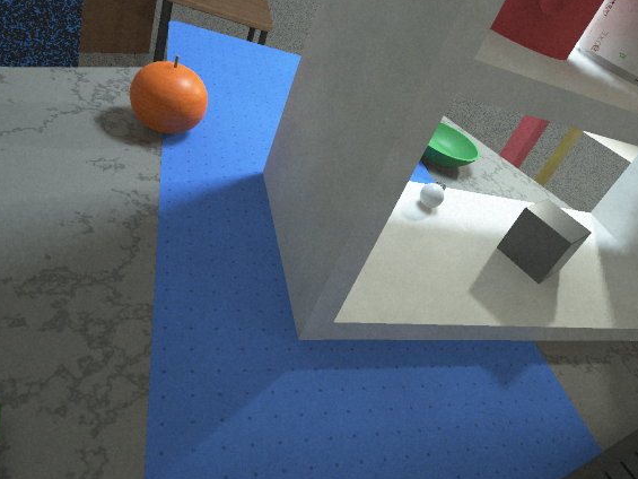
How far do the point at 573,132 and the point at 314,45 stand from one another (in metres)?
2.49

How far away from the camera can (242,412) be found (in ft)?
0.86

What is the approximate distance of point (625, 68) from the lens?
30.7 centimetres

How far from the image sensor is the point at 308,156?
0.33 m

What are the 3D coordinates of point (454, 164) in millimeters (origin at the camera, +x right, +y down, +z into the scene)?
(155, -86, 545)

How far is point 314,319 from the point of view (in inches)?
11.72

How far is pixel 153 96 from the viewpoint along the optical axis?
0.39 m

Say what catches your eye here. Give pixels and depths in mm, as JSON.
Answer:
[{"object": "bulb", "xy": [433, 194], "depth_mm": 432}, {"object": "bowl", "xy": [451, 146], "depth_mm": 600}, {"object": "block", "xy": [542, 240], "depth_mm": 400}]

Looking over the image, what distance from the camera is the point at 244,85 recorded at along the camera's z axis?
548 mm

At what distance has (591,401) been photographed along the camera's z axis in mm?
352

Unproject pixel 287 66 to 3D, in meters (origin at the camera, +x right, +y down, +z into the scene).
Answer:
(-0.041, -0.227, 0.634)

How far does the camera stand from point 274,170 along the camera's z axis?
397 mm
